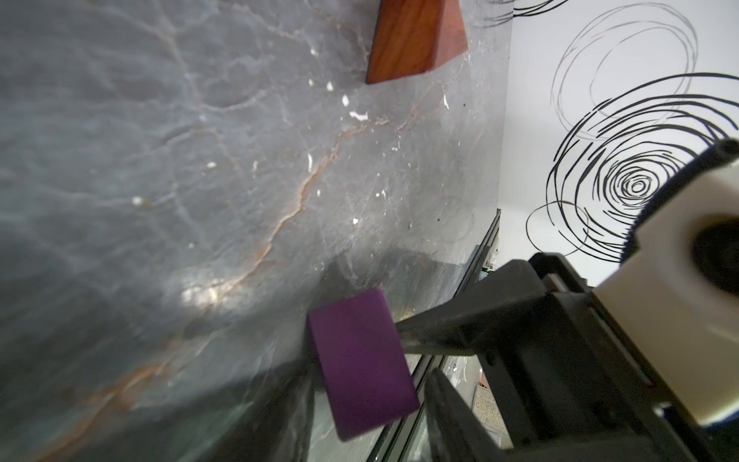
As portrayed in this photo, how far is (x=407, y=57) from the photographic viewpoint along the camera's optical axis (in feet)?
0.329

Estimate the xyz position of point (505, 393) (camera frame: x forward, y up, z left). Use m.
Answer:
(0.139, -0.080, -0.075)

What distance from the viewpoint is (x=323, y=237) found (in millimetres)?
98

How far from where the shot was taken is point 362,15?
0.103 m

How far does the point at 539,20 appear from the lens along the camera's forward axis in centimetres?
50.0

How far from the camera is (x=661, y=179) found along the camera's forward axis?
478 mm

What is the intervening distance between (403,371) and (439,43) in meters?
0.112

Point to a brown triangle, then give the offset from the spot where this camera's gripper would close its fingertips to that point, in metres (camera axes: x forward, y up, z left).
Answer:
[415,39], offset (0.004, 0.120, -0.019)

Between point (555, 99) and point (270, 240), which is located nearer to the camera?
point (270, 240)

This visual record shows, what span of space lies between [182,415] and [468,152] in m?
0.301

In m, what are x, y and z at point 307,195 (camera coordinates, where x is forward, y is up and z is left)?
(0.088, 0.012, 0.020)

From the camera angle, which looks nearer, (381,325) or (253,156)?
(253,156)

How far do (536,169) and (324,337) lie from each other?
0.636 metres

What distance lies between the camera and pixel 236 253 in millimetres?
68

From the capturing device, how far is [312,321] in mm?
92

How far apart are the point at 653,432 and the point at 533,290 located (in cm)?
5.2

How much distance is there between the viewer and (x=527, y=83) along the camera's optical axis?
0.535m

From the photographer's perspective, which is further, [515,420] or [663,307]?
[515,420]
